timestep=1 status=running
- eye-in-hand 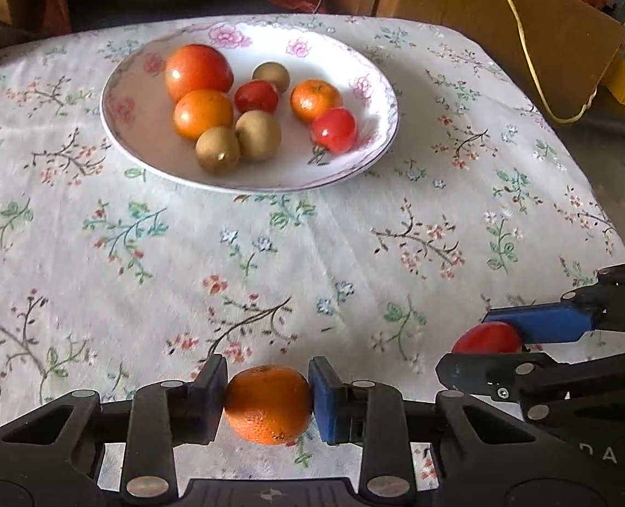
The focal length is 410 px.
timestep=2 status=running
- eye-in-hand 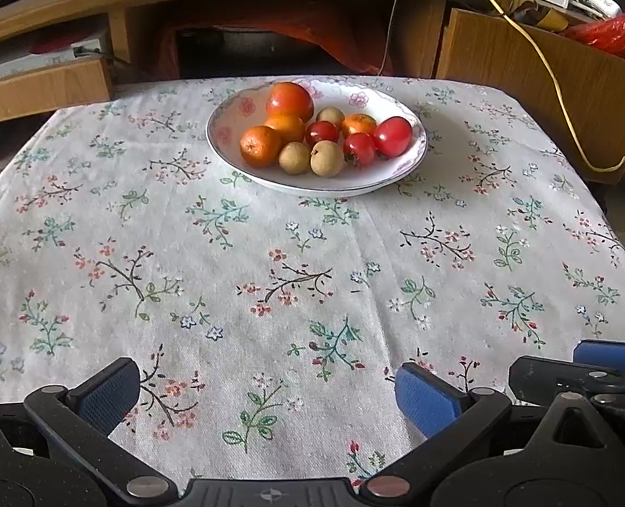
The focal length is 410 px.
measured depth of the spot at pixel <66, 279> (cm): 23.9
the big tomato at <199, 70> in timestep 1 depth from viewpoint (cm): 22.1
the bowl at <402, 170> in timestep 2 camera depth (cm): 30.2
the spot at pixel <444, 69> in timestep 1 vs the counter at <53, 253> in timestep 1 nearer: counter at <53, 253> in timestep 1
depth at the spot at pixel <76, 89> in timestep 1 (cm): 26.0
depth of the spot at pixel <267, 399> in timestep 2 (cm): 20.4
